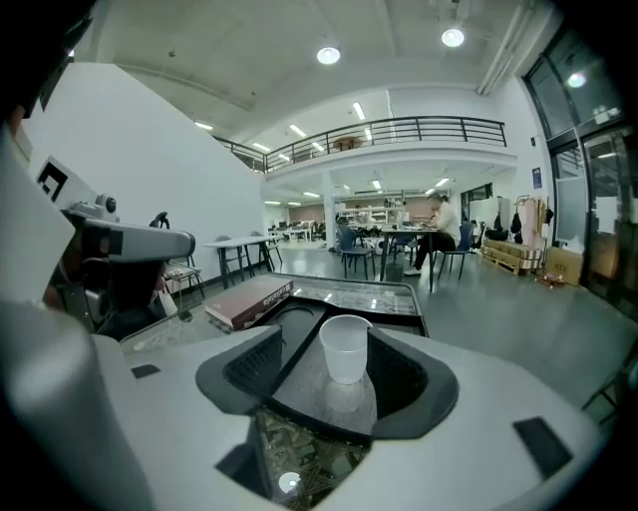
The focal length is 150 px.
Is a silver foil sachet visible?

no

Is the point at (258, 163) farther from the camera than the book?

yes

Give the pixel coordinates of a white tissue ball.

not in frame

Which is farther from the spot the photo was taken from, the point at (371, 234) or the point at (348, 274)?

the point at (371, 234)

